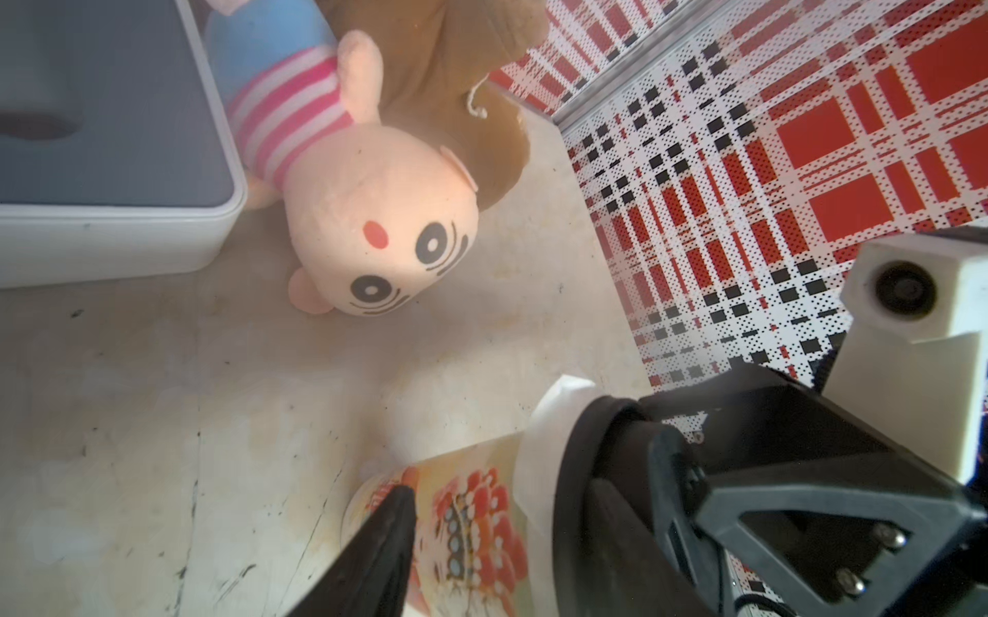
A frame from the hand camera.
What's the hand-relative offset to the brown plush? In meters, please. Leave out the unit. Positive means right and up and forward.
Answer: [-0.037, 0.130, 0.217]
